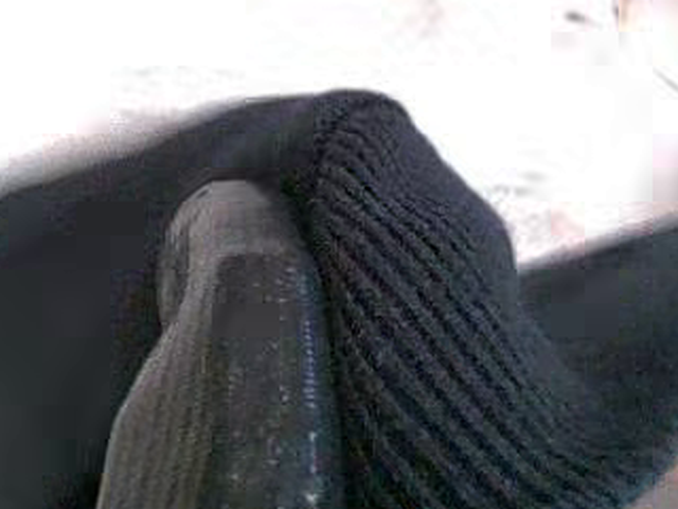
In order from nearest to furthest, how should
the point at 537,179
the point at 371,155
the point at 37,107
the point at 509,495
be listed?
the point at 509,495
the point at 371,155
the point at 37,107
the point at 537,179

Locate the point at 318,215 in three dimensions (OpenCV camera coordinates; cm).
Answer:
(-0.2, -0.4, 7.7)

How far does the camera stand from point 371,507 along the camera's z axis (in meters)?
0.06

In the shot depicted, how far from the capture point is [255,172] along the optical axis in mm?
93

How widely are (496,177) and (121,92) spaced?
431mm

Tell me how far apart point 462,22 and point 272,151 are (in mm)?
978

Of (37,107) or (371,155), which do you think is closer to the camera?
(371,155)

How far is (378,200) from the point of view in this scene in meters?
0.08

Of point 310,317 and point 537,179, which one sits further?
point 537,179

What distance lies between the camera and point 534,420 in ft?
0.21

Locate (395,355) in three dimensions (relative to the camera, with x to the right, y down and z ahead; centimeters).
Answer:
(0.4, 0.7, 6.4)

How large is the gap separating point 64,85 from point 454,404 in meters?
0.80

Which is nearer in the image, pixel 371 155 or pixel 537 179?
pixel 371 155

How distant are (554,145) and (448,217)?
0.99 m

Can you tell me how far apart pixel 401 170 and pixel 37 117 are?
759mm

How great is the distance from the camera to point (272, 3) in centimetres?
90.9

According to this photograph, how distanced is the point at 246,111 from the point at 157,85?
30.04 inches

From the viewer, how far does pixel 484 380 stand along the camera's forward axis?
0.06 meters

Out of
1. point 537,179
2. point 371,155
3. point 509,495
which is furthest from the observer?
point 537,179

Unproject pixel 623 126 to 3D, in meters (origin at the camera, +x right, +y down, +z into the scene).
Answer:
(0.351, -0.161, 1.086)

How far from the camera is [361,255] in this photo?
0.07 m

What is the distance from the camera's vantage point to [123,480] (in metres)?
0.06

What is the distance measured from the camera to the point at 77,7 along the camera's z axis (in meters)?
0.81
